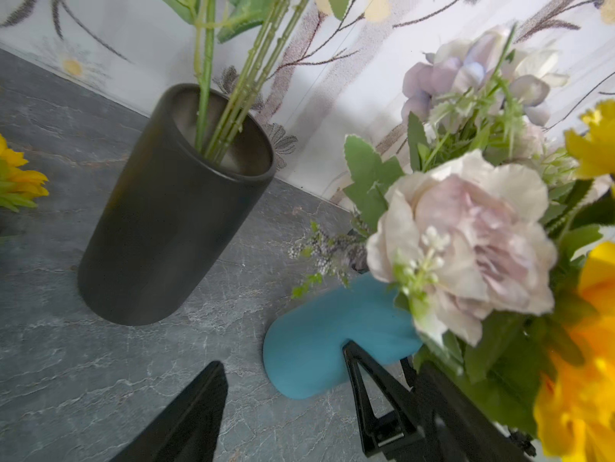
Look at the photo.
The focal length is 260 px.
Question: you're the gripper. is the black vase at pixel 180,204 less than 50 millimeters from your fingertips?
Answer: Nope.

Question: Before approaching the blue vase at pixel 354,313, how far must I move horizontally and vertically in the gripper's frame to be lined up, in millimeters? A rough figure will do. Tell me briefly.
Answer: Go 32 millimeters right and 75 millimeters down.

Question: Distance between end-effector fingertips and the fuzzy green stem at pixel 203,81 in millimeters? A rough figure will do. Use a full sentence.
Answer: The fingertips are 156 millimeters from the fuzzy green stem at pixel 203,81.

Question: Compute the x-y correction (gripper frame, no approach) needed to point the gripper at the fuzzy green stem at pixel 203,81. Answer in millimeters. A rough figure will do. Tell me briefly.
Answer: Go 67 millimeters left and 92 millimeters up.

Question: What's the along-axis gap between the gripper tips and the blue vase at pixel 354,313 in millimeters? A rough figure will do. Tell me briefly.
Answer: About 106 millimeters along the axis.

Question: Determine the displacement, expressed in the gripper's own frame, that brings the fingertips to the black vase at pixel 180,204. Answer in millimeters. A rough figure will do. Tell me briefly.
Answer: Go 79 millimeters left, 33 millimeters up and 75 millimeters forward.

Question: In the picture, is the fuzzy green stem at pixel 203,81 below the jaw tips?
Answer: Nope.

